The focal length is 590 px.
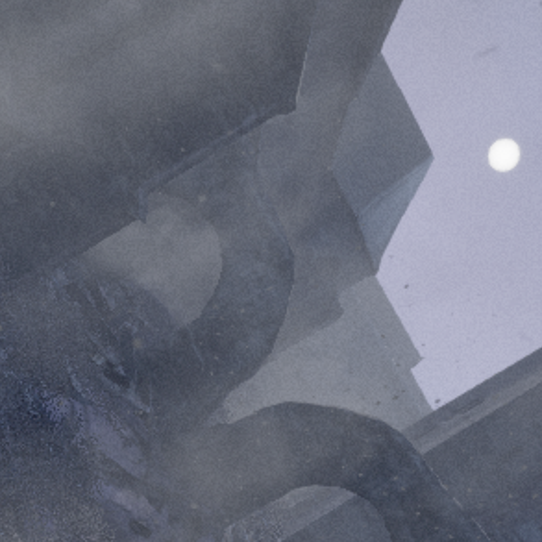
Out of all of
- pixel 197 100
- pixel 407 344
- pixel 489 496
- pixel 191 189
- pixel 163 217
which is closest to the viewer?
pixel 197 100

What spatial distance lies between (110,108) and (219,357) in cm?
455

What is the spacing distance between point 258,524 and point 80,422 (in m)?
7.58

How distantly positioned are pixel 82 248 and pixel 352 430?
512 centimetres

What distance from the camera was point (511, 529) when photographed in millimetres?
12759

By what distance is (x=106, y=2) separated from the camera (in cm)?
475

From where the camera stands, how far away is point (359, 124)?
78.1ft

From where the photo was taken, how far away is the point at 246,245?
38.2ft

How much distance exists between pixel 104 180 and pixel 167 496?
457 cm

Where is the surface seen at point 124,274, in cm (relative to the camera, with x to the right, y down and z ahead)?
(-299, 20, 1321)

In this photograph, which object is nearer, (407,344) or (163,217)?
(163,217)

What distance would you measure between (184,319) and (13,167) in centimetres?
1116

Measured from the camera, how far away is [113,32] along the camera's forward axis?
5.12m

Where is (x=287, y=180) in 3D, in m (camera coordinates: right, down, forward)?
(0.74, -3.06, 22.34)

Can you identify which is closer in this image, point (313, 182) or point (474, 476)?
point (474, 476)

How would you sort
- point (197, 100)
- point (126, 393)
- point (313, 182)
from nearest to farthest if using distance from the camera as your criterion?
point (197, 100), point (126, 393), point (313, 182)

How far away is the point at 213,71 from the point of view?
910 centimetres

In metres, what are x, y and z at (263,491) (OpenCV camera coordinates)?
(-0.12, 3.82, 9.82)

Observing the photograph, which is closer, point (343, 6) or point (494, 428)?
point (343, 6)

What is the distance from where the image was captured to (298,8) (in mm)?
9132

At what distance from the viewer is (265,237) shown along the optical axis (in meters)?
11.7

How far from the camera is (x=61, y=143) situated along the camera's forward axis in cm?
907

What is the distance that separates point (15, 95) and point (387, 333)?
50937 millimetres
